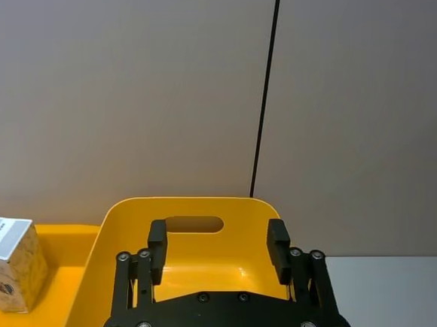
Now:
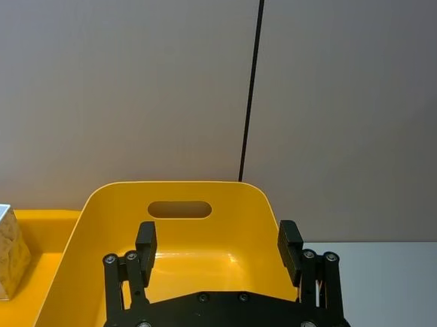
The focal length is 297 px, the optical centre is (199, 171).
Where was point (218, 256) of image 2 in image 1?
[229, 270]
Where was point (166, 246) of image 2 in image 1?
[179, 259]
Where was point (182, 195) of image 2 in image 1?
[196, 211]
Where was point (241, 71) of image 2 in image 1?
[253, 94]
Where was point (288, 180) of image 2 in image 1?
[297, 196]
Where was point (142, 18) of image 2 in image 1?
[162, 47]
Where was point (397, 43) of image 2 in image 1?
[399, 69]
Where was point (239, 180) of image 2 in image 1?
[250, 195]
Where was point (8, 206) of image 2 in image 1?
[30, 221]
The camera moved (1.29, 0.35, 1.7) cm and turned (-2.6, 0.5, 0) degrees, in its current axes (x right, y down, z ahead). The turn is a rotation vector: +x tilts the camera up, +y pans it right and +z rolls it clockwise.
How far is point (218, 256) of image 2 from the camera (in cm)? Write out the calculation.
Same point in image 1: (229, 270)
Lens distortion: small
Corrected for the turn = (229, 270) rotated by (2.6, -0.5, 0) degrees = (226, 255)
Parallax in x = 226 - 218 = 8 px, too small to triangulate
Estimated depth ≈ 41.0 cm
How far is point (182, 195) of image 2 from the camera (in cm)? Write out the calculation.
Same point in image 1: (196, 211)
Lens distortion: small
Corrected for the turn = (196, 211) rotated by (2.6, -0.5, 0) degrees = (193, 197)
Parallax in x = 193 - 182 = 11 px
Pixels from centre = 193 - 199 = -6 px
Depth = (focal length * move right - pixels from centre * move ahead) / parallax = (297 * 1.29 - (-6) * 1.7) / 11 = (383.13 - (-10.2)) / 11 = 393.33 / 11 = 35.8 cm
